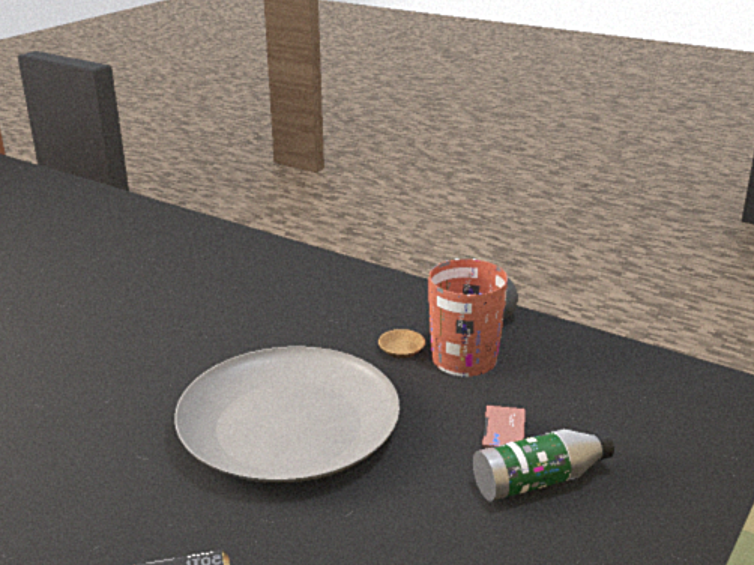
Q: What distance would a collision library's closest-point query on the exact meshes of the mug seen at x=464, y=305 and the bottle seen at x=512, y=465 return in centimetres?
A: 17.3
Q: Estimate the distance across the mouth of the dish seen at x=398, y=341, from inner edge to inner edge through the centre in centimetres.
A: 5.6
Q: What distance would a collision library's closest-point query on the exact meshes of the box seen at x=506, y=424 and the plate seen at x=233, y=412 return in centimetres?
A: 9.6
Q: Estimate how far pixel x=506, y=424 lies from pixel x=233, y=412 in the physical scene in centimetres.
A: 31.7
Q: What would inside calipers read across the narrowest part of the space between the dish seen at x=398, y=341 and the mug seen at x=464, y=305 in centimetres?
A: 1.1
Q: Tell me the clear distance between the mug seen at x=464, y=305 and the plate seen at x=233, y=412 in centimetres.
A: 8.7
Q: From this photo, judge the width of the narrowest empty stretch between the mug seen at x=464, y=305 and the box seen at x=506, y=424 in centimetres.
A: 8.5
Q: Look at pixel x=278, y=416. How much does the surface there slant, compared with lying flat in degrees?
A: 0
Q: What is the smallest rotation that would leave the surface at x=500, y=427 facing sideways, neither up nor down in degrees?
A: 90
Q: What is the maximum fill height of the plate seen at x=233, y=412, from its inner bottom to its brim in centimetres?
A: 2.5
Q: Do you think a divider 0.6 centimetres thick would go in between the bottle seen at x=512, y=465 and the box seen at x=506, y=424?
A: yes
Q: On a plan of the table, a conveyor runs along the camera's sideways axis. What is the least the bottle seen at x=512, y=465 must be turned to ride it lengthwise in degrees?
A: 21
